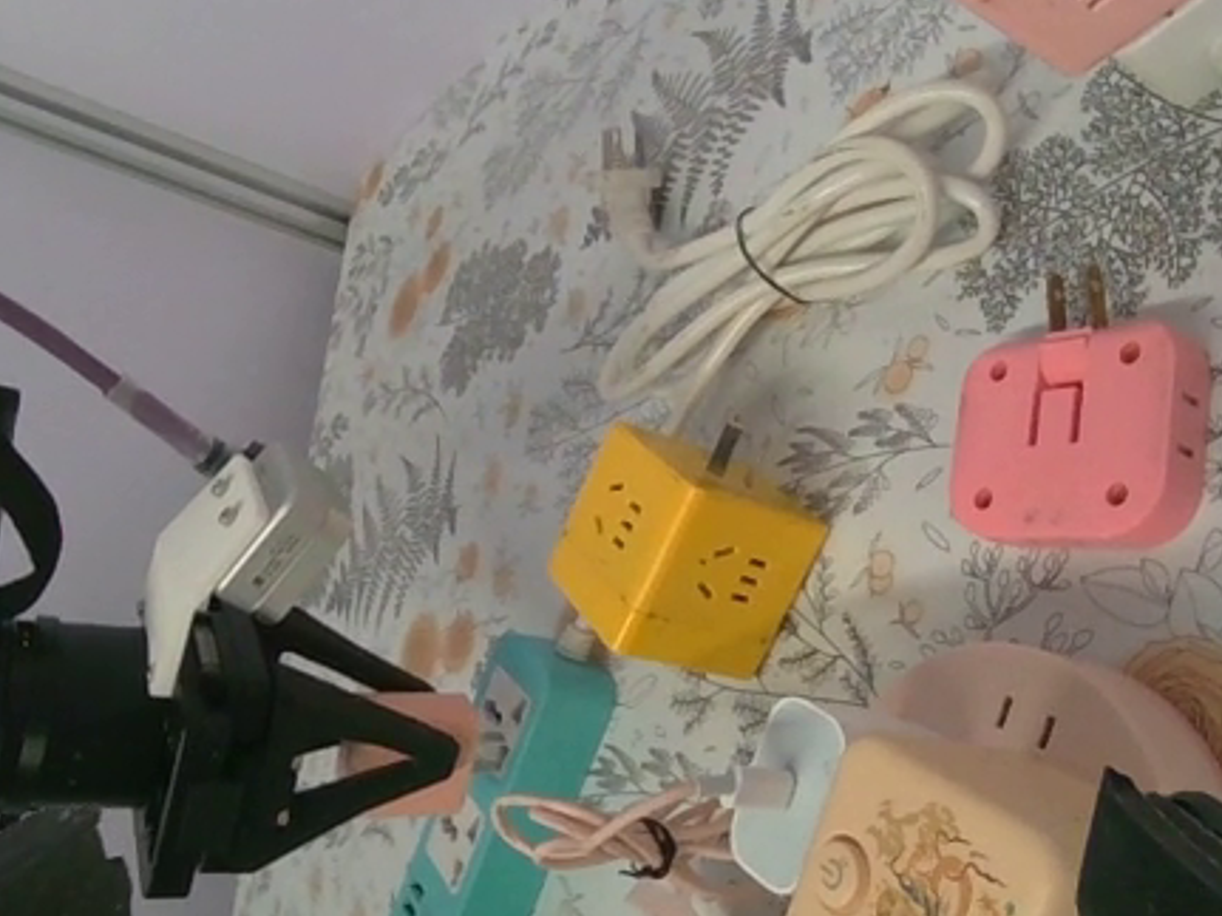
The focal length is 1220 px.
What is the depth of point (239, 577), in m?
0.36
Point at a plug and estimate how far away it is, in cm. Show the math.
Pixel: (1078, 469)
Endpoints: (961, 399), (1207, 415)
Size in the image = √((1207 − 961)² + (415 − 399)²) = 247 px
Real size ≈ 6.5 cm
Distance from the camera = focal length × real size ÷ size in the image = 1220 × 6.5 ÷ 247 = 32.1 cm
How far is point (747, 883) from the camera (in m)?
0.36
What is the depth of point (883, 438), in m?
0.39
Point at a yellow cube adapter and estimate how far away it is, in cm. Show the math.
Pixel: (684, 548)
Endpoints: (583, 494), (796, 601)
Size in the image = √((796 − 583)² + (601 − 494)²) = 238 px
Real size ≈ 7.7 cm
Distance from the camera = focal length × real size ÷ size in the image = 1220 × 7.7 ÷ 238 = 39.5 cm
